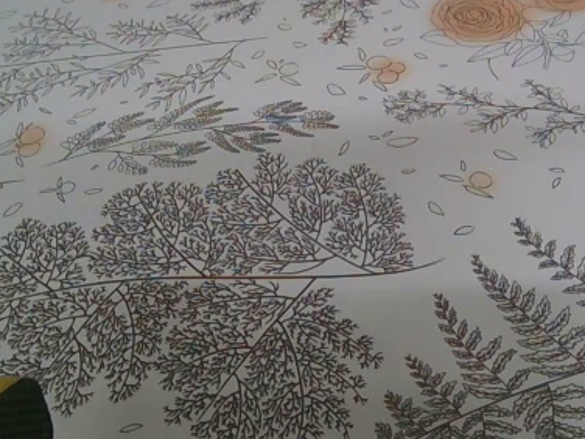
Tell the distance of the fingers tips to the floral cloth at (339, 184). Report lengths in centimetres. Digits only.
12.3
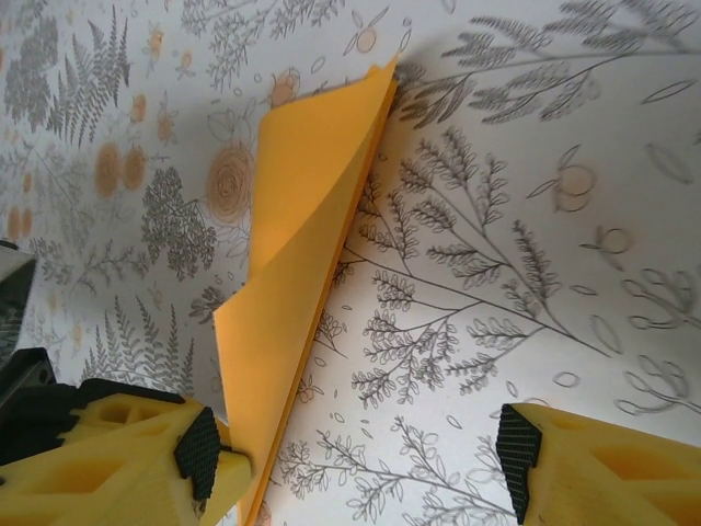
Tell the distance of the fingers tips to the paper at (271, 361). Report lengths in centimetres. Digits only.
7.1
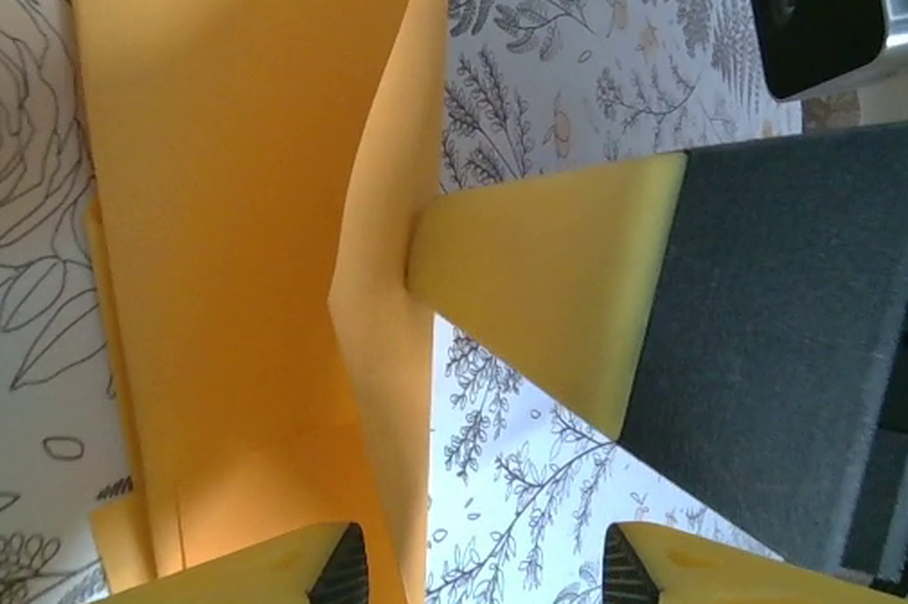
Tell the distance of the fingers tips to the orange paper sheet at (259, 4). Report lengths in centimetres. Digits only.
9.4
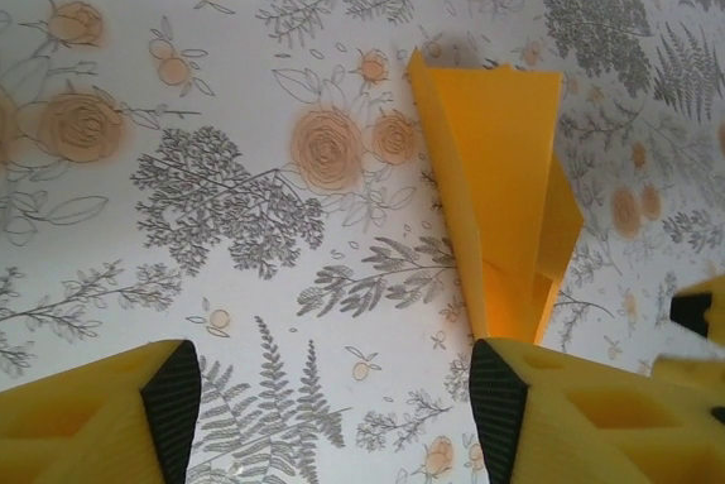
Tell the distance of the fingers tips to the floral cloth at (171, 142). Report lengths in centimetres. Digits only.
13.2
